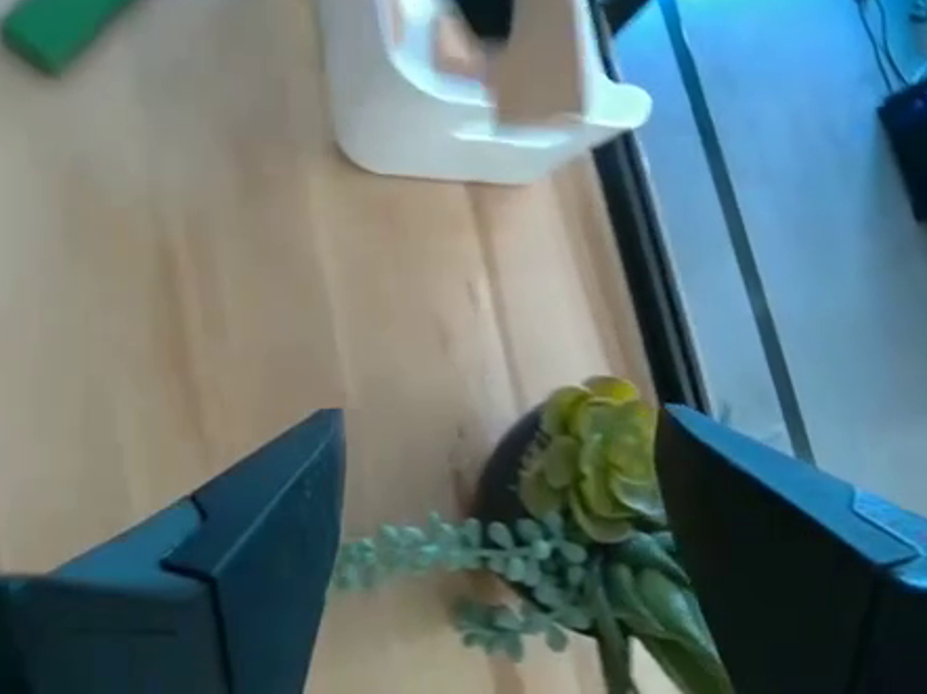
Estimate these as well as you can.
In the picture, if the green block @ (55, 22) slid a little to the right, would the sideways gap between the green block @ (55, 22) and the potted plant @ (563, 533) widen?
Answer:
no
Listing the potted plant @ (563, 533) and the green block @ (55, 22) by position from left to right, someone accidentally reversed the order. Which ended up first, the potted plant @ (563, 533) or the green block @ (55, 22)?
Answer:
the potted plant
Taking the top-left corner as the origin, which would have the maximum y pixel coordinate, the green block @ (55, 22) or the potted plant @ (563, 533)?
Answer:
the potted plant
